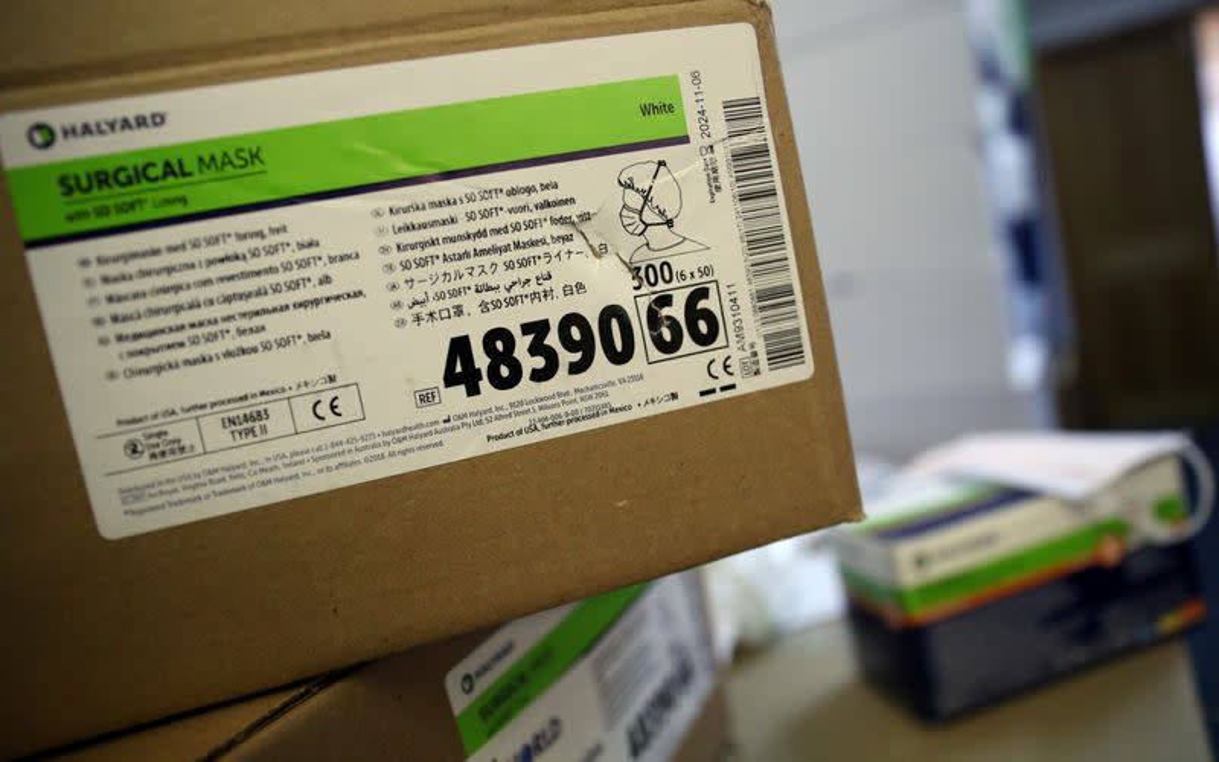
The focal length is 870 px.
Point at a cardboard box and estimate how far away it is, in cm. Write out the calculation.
Location: (1014, 587)
Opposite edges: (852, 627), (1187, 547)
Apparent size = sqrt((1187 - 852)**2 + (627 - 547)**2) = 344 px
Real size ~ 18.0 cm
Depth = focal length * real size / apparent size = 870 * 18.0 / 344 = 45.5 cm
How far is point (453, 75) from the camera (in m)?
0.24
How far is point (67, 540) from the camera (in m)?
0.23
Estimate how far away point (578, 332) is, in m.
0.25
